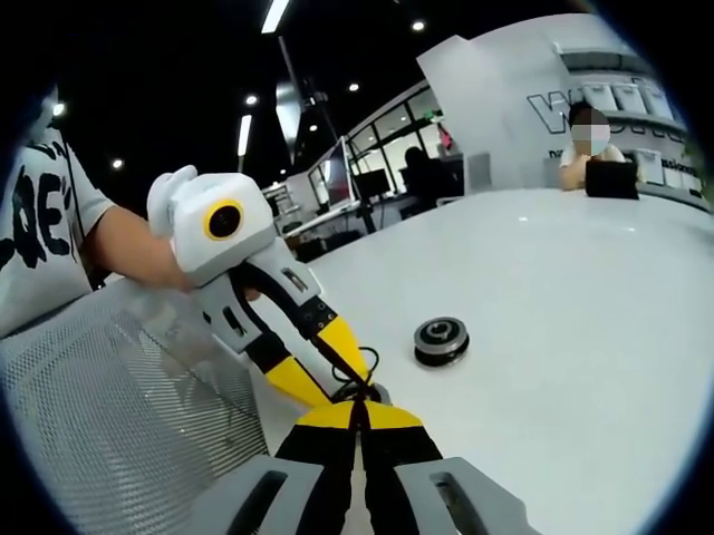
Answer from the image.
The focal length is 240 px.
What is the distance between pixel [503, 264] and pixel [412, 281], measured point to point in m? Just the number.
0.13
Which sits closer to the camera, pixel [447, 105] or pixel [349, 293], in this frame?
pixel [349, 293]
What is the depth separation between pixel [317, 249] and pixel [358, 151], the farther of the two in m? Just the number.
0.87
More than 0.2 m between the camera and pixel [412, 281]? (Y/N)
Y.
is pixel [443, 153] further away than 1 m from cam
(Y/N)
Y.
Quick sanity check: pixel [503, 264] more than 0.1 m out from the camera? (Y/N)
Y.
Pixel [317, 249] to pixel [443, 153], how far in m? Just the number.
2.03
